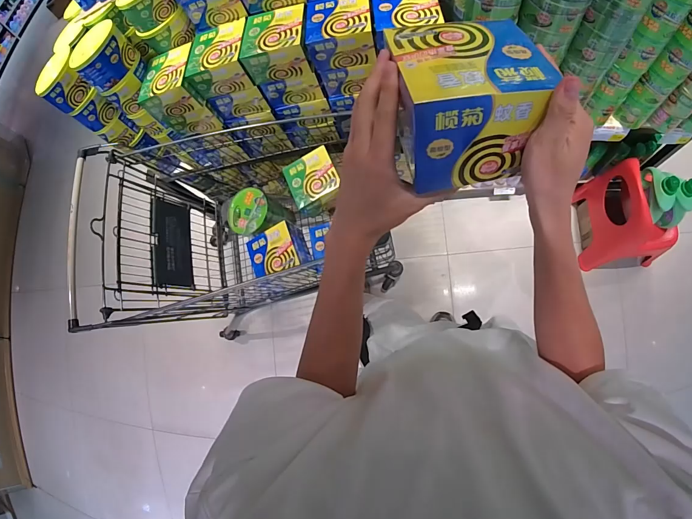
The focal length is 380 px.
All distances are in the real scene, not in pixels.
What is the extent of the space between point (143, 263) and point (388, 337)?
0.701 m

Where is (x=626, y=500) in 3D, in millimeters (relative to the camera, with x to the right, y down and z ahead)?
(184, 173, 163)

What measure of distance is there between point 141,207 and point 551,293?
102.2cm

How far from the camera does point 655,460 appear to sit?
186 millimetres

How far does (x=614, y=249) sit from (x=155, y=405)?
218.7 cm

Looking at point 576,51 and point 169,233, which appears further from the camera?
point 169,233

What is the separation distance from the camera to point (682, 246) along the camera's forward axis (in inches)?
49.41

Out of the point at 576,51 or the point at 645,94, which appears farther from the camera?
the point at 645,94

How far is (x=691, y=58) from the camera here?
1.634 ft

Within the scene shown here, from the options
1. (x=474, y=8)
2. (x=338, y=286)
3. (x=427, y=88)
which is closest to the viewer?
(x=427, y=88)

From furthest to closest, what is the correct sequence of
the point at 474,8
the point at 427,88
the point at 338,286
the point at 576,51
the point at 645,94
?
1. the point at 645,94
2. the point at 576,51
3. the point at 474,8
4. the point at 338,286
5. the point at 427,88

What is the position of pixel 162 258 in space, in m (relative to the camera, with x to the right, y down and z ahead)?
(-0.524, -0.001, 0.969)

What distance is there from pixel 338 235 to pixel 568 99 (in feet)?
0.804

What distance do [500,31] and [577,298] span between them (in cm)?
27.7

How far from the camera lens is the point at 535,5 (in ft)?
1.679

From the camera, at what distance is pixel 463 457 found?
245 mm

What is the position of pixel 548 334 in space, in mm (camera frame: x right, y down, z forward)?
(214, 82, 353)

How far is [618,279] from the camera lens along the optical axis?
4.394 feet

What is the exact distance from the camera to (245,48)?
2.201 feet

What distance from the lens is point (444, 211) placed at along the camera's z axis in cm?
155.7

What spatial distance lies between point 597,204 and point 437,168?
120.9cm

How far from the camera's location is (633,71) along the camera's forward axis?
0.646 metres
